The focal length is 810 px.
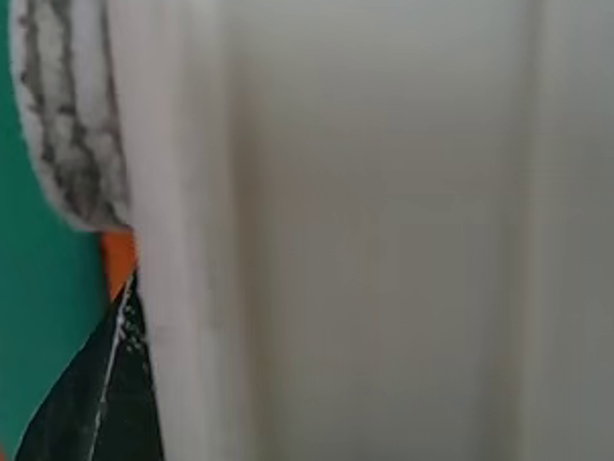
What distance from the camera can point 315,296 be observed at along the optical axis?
0.188 ft

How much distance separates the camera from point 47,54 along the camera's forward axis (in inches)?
2.45

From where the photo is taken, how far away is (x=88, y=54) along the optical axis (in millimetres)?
62

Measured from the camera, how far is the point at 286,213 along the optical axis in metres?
0.06

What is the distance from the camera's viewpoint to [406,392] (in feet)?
0.19

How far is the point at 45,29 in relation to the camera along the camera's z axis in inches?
2.45

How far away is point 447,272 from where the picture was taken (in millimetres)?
58

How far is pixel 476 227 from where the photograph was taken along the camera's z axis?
0.189 ft

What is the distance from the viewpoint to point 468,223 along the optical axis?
0.06m
